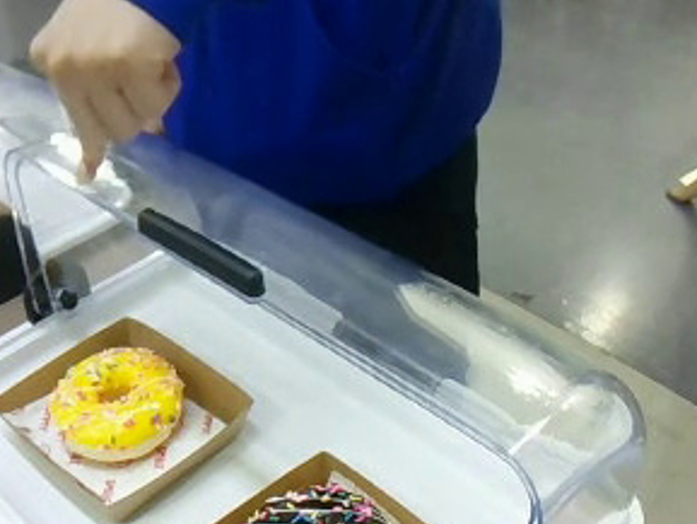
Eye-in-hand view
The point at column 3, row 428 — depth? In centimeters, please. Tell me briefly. The camera is separated from the point at column 3, row 428 by 58.1 centimeters.
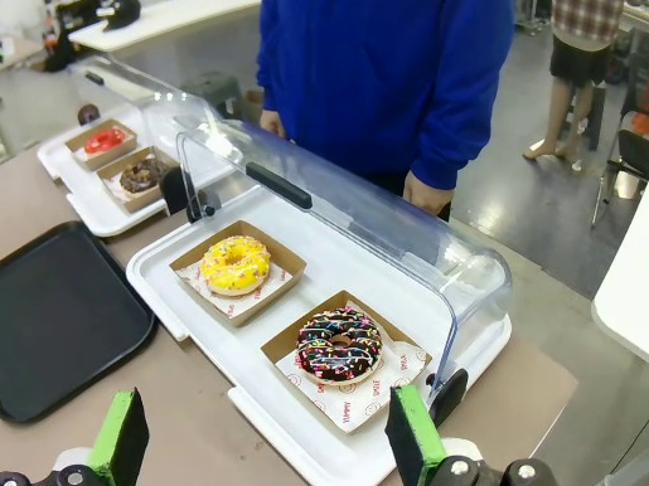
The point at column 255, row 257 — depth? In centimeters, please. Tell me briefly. The camera is separated from the point at column 255, row 257 by 58.0 centimeters.
